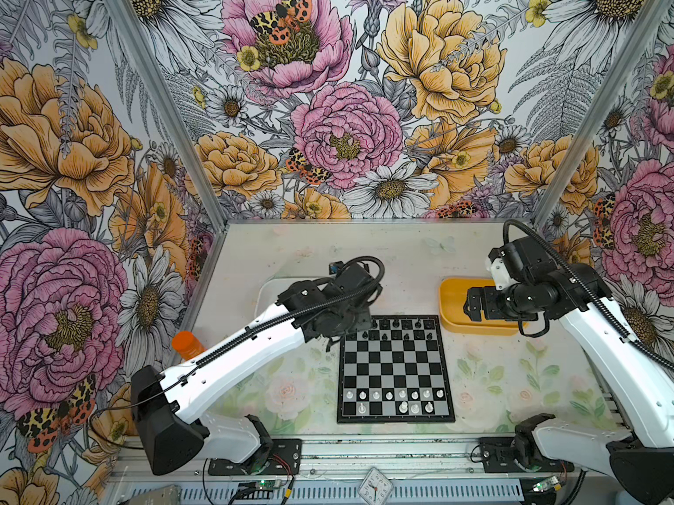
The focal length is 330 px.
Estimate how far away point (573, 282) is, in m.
0.476
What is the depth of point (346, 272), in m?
0.560
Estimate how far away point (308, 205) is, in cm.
124.7
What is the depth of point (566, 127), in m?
1.013
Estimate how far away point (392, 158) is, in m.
1.089
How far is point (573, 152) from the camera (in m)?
1.042
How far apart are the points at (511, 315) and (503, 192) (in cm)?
69.4
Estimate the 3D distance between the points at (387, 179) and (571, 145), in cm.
58.9
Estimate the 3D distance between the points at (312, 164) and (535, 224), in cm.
86.5
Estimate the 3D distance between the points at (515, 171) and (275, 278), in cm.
88.2
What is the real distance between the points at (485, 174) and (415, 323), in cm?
57.4
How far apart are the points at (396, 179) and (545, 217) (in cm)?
59.2
